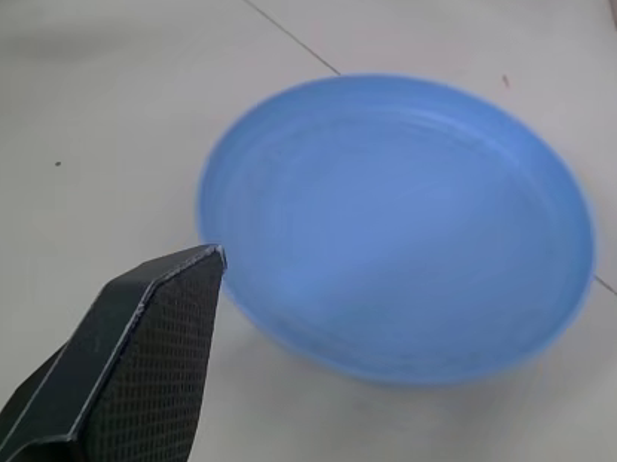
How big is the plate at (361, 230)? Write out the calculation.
Physical size ≈ 19.2 cm
Endpoints: (199, 230), (592, 230)
Size in the image = 592 − 199 = 393 px
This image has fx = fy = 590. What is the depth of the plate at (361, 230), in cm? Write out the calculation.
Depth = focal length × physical size / size in the image = 590 × 19.2 / 393 = 28.8 cm
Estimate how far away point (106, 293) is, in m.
0.075
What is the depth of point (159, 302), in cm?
7.5
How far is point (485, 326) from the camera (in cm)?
26.7
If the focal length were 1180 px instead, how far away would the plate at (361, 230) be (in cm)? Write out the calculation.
Depth = focal length × physical size / size in the image = 1180 × 19.2 / 393 = 57.6 cm
